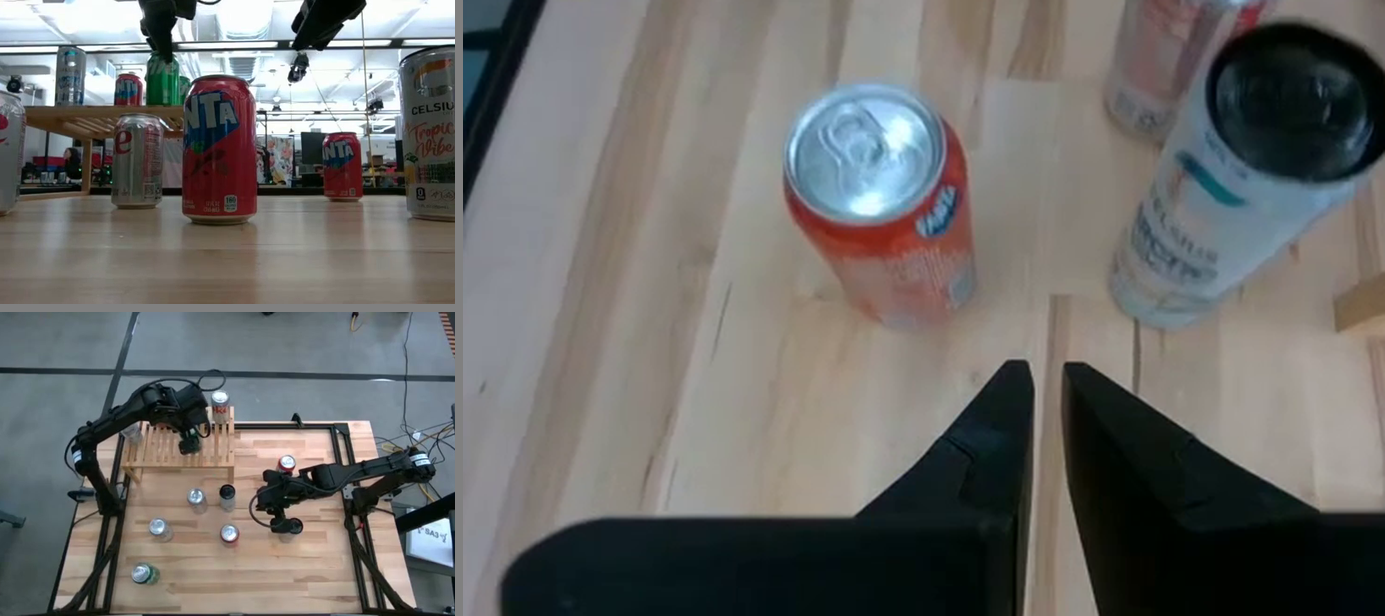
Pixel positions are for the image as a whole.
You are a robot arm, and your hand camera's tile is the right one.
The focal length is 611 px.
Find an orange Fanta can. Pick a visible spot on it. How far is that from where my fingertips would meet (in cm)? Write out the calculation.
Where the fingertips would meet: pixel (1060, 392), depth ≈ 10.9 cm
Orange Fanta can: pixel (879, 203), depth ≈ 19.9 cm
Ahead = object depth - fingertip depth = 19.9 - 10.9 = 9.0 cm
Right of the fingertips ≈ -5.0 cm
Down from the fingertips ≈ -4.6 cm
Straight-line distance = sqrt(ahead^2 + right^2 + down^2) = sqrt(9.0^2 + (-5.0)^2 + (-4.6)^2) = 11.3 cm
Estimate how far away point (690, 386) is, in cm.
29.8
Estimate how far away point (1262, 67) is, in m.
0.174
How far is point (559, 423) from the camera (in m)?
0.292
